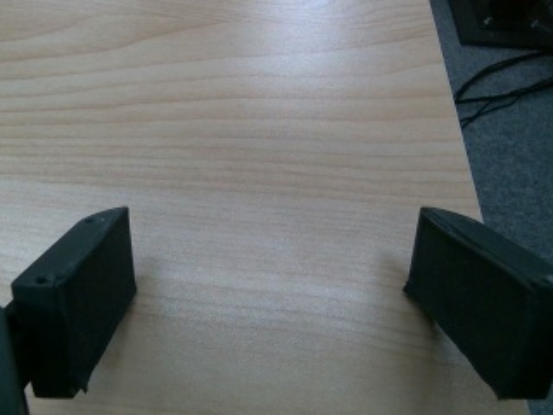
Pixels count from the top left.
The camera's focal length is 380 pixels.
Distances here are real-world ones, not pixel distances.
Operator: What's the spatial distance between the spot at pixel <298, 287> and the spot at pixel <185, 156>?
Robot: 5.6 cm.
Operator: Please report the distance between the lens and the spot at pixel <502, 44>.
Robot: 121.9 cm.
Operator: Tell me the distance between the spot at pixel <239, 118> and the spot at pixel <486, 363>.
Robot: 9.9 cm.
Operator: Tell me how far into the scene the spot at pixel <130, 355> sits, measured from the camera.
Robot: 9.2 cm.
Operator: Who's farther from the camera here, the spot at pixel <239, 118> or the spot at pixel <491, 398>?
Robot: The spot at pixel <239, 118>.
